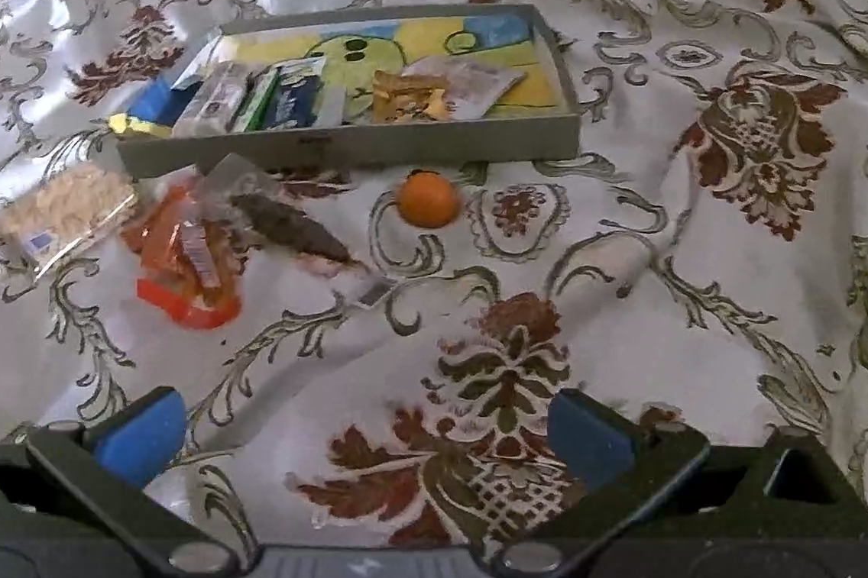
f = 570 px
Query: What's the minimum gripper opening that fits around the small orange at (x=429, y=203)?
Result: 4 cm, roughly.
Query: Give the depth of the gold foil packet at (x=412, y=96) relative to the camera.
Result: 43 cm, roughly.
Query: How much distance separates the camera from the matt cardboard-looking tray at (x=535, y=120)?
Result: Roughly 36 cm.
